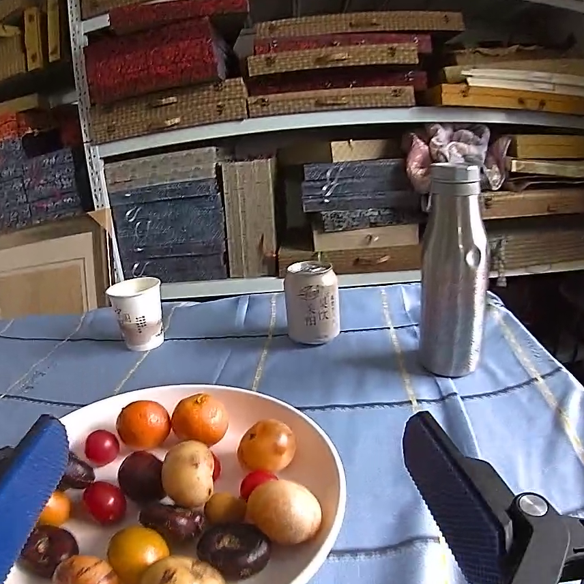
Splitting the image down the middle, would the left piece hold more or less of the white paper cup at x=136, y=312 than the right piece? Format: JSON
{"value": "more"}
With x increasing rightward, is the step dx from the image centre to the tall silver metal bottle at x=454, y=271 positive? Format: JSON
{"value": "yes"}
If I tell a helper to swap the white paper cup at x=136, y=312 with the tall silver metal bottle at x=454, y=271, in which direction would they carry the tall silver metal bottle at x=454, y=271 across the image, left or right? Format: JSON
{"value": "left"}
